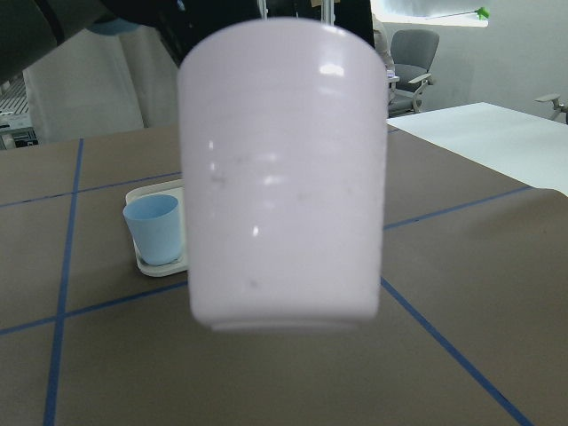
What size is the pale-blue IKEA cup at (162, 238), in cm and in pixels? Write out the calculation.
Physical size: about 10.8 cm
Endpoints: (145, 196), (172, 261)
Size in pixels = sqrt((172 - 145)^2 + (261 - 196)^2) = 70 px
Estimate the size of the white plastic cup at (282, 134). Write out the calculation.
Physical size: about 10.8 cm
Endpoints: (282, 19), (282, 329)
Size in pixels = 329 - 19 = 310 px
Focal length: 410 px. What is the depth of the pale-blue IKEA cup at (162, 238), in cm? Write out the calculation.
Depth = focal length * physical size / size in pixels = 410 * 10.8 / 70 = 63.3 cm
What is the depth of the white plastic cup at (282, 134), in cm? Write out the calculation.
Depth = focal length * physical size / size in pixels = 410 * 10.8 / 310 = 14.3 cm
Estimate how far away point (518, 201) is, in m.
0.71
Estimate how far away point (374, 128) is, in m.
0.16
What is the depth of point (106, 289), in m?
0.56
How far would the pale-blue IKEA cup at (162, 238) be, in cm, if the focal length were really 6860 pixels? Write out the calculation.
Depth = focal length * physical size / size in pixels = 6860 * 10.8 / 70 = 1058.4 cm
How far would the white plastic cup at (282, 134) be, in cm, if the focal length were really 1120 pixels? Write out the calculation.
Depth = focal length * physical size / size in pixels = 1120 * 10.8 / 310 = 39.0 cm
